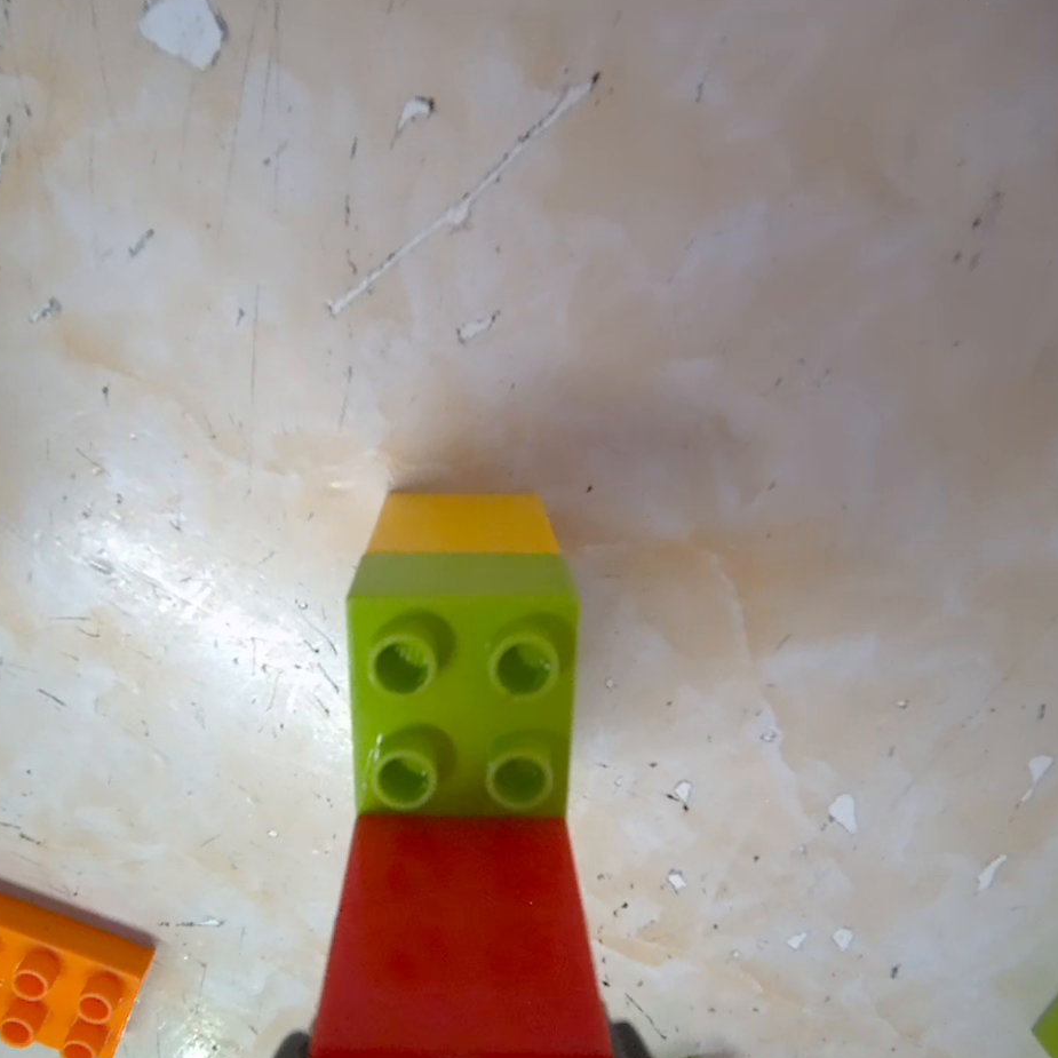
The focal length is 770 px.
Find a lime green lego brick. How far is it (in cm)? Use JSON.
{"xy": [458, 623], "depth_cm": 10.3}
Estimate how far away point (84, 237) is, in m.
0.140
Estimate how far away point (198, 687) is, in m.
0.172
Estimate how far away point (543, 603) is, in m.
0.103
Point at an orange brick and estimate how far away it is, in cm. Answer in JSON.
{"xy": [8, 967], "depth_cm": 18.9}
